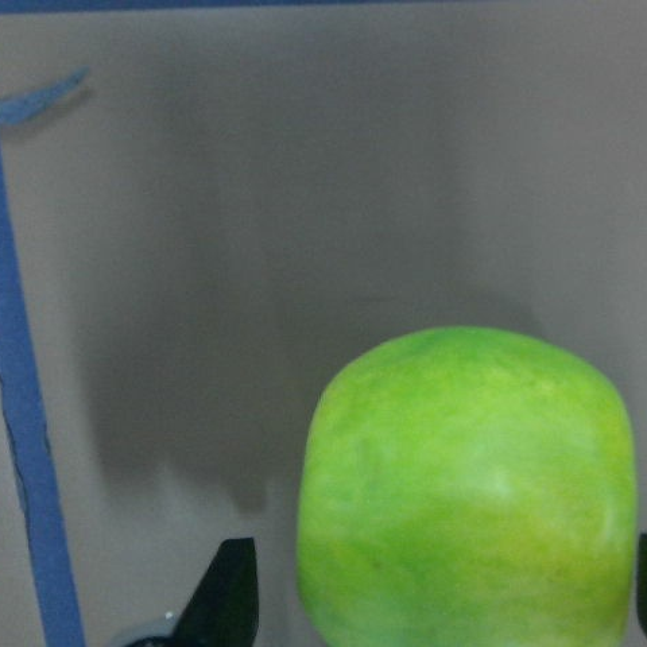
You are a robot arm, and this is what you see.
### displacement to the apple, fingertip origin, gripper axes
Round it. Spell it out.
right by zero inches, up by one inch, back by one inch

